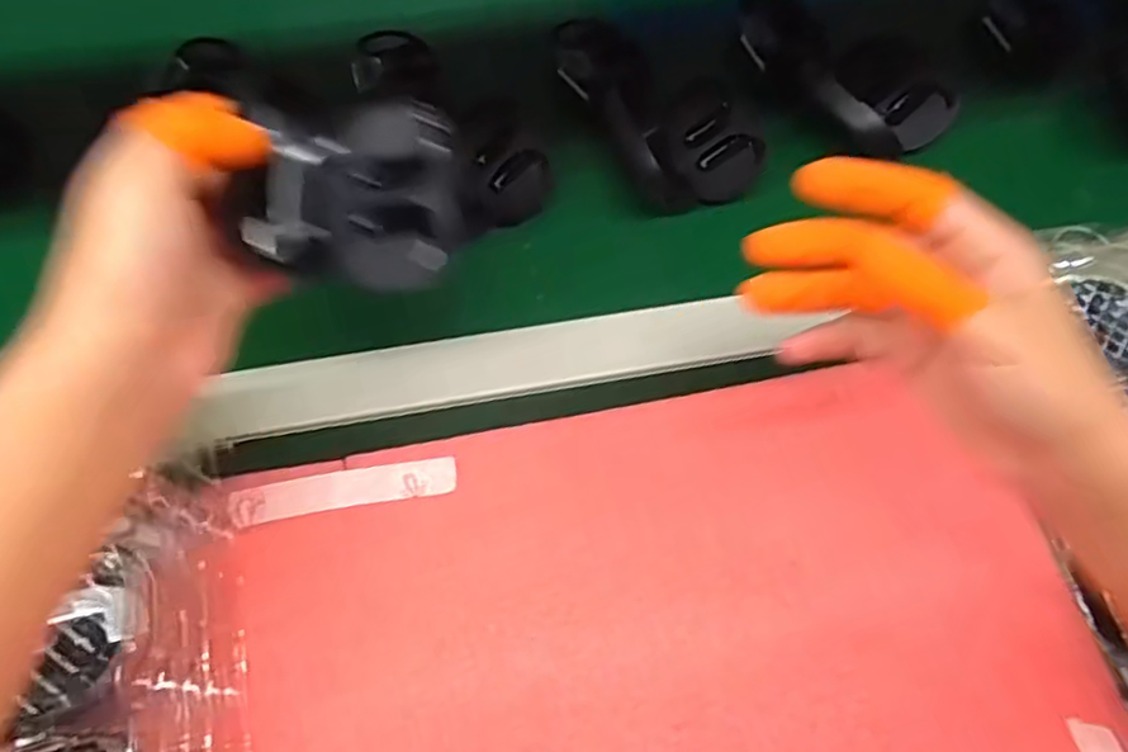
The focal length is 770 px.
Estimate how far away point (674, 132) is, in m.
0.508
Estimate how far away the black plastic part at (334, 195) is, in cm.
35.7
